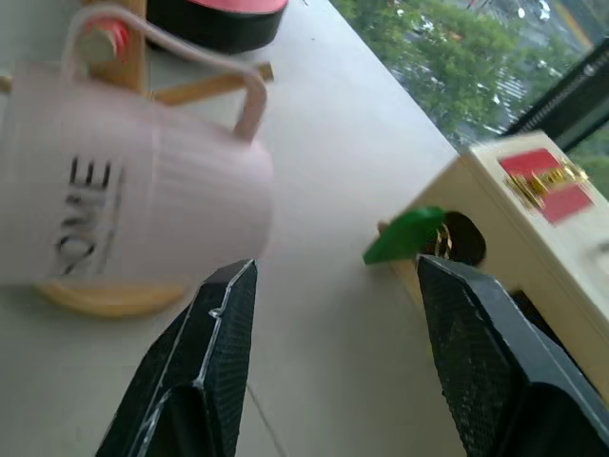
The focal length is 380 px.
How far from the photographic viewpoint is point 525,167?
0.25m

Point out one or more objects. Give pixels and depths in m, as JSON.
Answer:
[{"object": "mug", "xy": [124, 201], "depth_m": 0.140}]

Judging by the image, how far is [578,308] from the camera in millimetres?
202

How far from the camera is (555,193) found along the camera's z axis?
245 mm

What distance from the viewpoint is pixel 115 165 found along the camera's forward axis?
0.14 m

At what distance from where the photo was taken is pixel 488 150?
0.804 ft

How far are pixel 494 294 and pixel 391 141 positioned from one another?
385 mm

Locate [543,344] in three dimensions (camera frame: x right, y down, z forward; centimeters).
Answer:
(4.1, 1.9, 6.2)

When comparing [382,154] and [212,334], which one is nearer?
[212,334]

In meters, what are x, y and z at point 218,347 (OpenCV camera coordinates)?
(-0.014, 0.021, 0.066)

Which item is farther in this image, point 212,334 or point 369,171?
point 369,171

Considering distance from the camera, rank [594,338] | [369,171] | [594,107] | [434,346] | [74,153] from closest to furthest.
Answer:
[434,346], [74,153], [594,338], [369,171], [594,107]

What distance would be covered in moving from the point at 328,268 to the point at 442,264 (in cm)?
21.5

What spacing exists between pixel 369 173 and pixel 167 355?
0.34 metres

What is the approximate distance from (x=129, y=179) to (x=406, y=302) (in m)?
0.24

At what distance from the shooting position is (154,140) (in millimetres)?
146

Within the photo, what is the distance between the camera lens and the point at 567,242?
0.22 m

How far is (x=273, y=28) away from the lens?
0.42m
